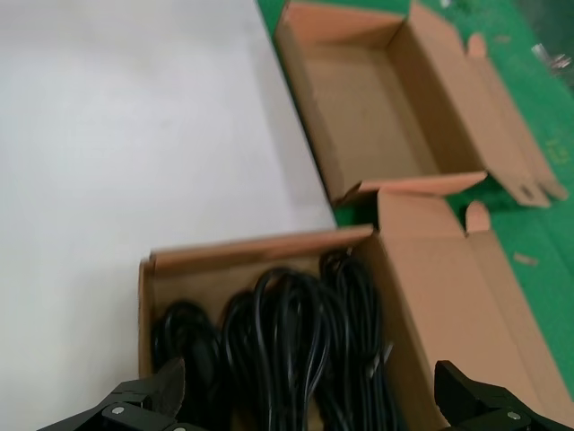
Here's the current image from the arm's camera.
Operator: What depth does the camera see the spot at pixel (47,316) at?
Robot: Somewhere near 23.8 centimeters.
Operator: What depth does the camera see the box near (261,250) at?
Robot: Somewhere near 26.8 centimeters.
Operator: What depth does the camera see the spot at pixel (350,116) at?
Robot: Somewhere near 42.7 centimeters.
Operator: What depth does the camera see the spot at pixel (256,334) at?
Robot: Somewhere near 23.8 centimeters.
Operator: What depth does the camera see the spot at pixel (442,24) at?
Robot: Somewhere near 54.1 centimeters.
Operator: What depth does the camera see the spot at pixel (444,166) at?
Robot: Somewhere near 44.0 centimeters.
